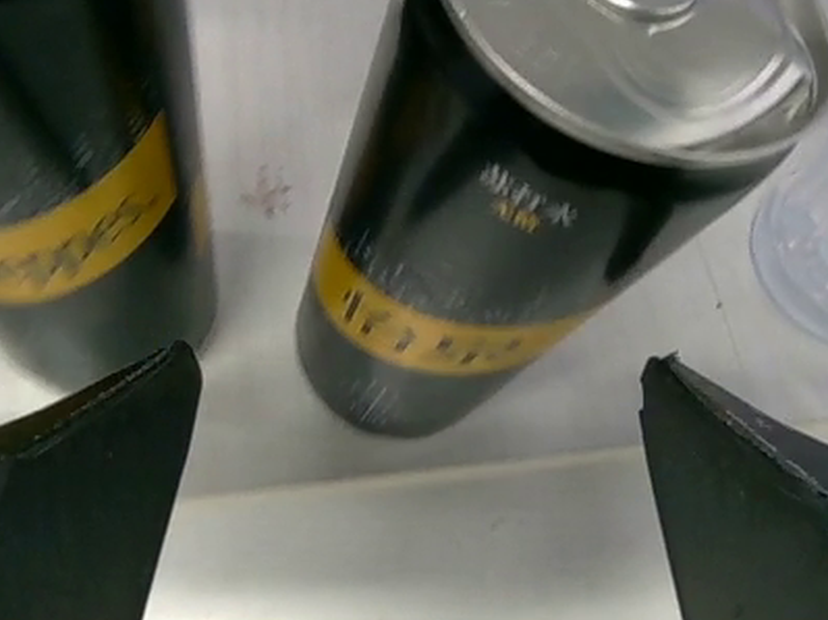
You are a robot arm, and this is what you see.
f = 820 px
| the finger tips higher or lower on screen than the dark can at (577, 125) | Lower. |
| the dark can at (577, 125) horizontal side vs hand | Right. |
